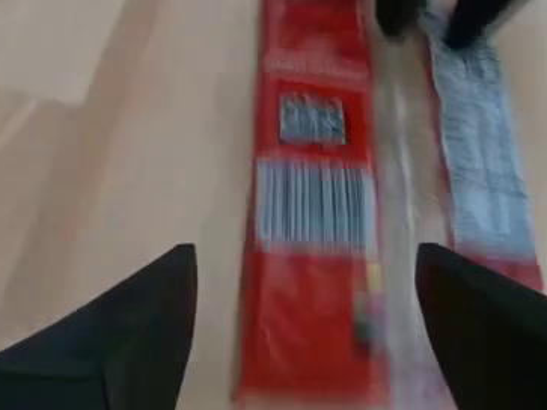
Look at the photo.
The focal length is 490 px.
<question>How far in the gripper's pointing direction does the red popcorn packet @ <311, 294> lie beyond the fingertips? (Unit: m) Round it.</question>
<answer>About 0.03m along the axis.</answer>
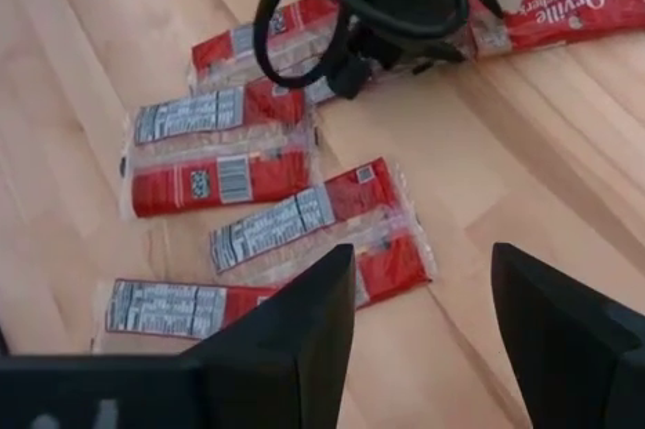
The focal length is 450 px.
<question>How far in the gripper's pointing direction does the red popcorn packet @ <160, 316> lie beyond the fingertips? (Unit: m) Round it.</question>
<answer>About 0.19m along the axis.</answer>
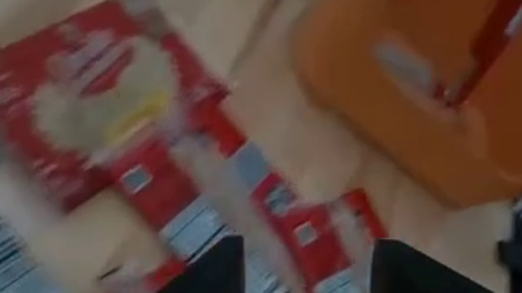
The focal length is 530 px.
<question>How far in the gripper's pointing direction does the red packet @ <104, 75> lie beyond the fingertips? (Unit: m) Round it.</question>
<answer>About 0.25m along the axis.</answer>
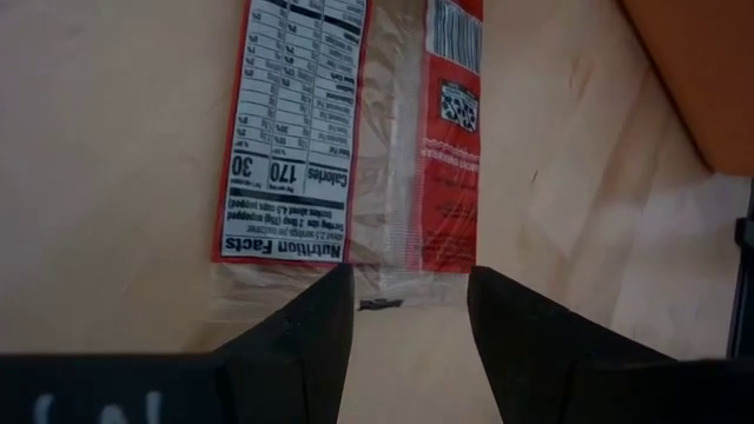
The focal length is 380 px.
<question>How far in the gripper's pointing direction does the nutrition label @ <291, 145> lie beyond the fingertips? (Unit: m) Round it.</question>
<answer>About 0.03m along the axis.</answer>
